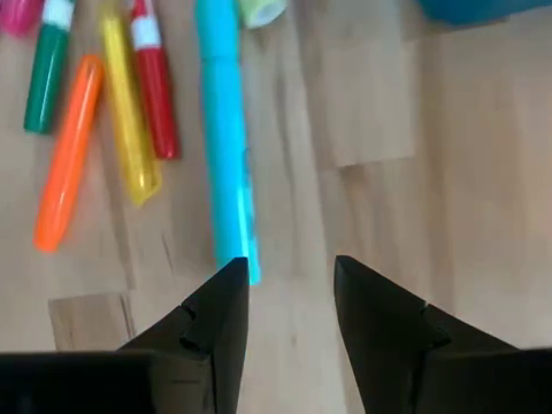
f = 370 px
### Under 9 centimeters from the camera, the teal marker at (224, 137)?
no

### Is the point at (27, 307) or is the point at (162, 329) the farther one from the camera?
point at (27, 307)

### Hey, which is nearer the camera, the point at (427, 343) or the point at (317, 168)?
point at (427, 343)

